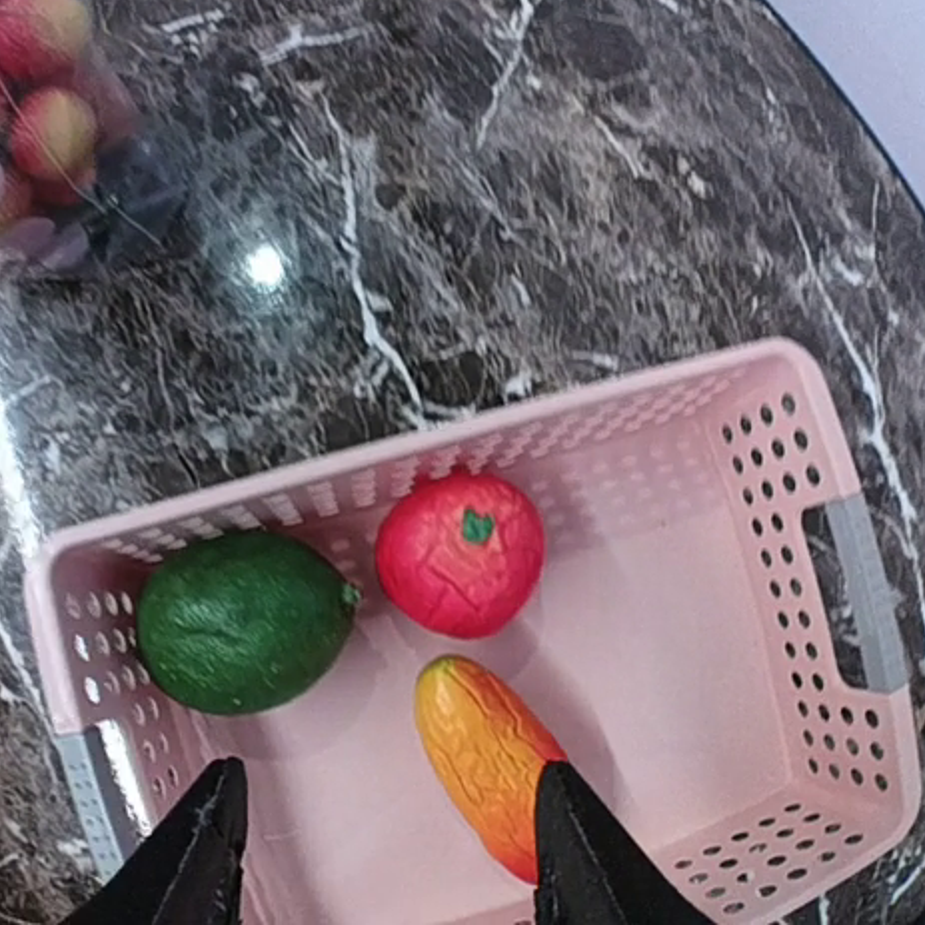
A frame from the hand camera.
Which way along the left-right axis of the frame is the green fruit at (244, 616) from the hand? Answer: left
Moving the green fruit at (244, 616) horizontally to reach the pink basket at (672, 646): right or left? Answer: right
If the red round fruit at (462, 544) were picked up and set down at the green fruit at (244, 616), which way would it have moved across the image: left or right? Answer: left
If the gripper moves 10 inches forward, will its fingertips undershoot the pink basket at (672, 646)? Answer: no
